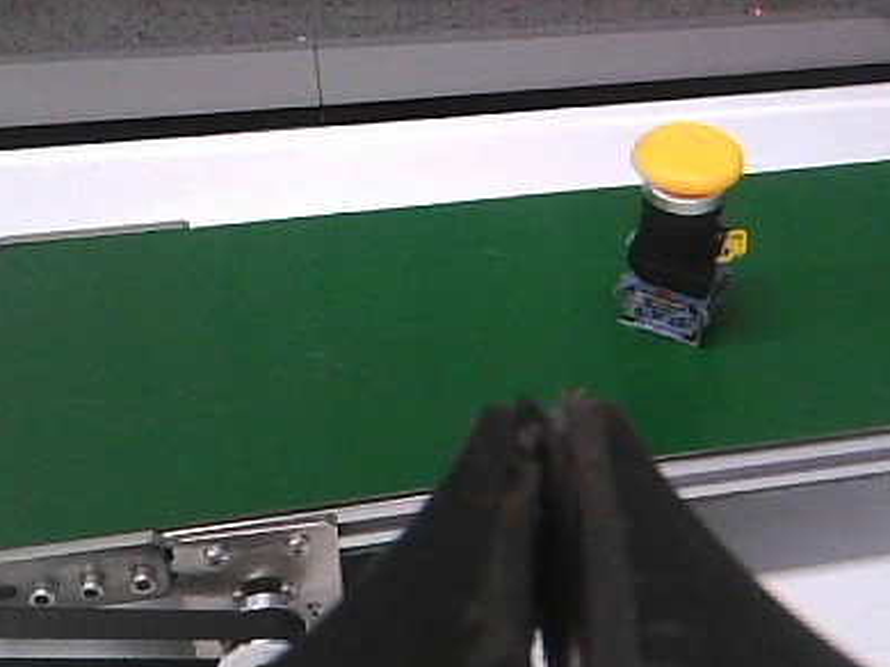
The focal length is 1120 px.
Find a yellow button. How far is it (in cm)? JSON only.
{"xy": [683, 158], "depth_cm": 37.7}
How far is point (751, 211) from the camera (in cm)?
47.0
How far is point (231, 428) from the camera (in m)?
0.372
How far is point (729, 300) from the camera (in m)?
0.427
